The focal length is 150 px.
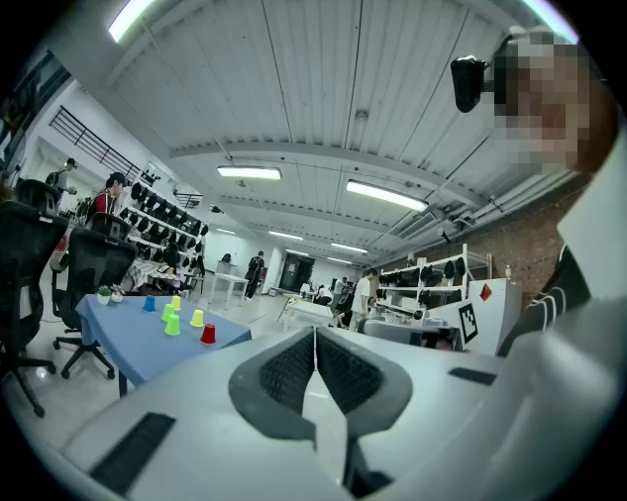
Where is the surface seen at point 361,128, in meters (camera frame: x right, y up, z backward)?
(0.558, 1.434, -1.441)

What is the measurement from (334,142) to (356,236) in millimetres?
3097

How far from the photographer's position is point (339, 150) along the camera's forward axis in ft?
5.80

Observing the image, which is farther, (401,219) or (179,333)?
(401,219)

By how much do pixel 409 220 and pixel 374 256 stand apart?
1.83 meters

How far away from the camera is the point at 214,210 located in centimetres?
477.7

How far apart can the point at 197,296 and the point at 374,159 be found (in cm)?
465.3

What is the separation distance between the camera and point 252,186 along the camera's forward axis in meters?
3.12

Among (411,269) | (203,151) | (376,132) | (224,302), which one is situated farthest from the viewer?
(224,302)

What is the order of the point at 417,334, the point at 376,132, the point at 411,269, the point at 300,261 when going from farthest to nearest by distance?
the point at 300,261, the point at 411,269, the point at 376,132, the point at 417,334

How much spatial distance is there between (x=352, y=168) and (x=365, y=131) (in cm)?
65.6

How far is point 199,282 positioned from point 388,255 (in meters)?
5.79

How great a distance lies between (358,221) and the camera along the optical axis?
358.7 cm

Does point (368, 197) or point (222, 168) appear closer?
point (222, 168)

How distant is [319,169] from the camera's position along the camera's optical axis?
2275 millimetres

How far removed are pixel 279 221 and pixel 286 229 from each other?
40.7 centimetres

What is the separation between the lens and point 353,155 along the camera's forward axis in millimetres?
1744

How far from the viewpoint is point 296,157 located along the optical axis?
6.897 ft

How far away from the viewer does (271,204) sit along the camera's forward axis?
3.75m

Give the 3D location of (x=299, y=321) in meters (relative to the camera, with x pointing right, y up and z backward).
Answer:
(-0.200, -1.030, -2.045)

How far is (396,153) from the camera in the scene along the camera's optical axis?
1626 mm

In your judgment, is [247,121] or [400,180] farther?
[400,180]

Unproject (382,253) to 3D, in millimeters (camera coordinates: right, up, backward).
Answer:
(2165, -102, -4453)
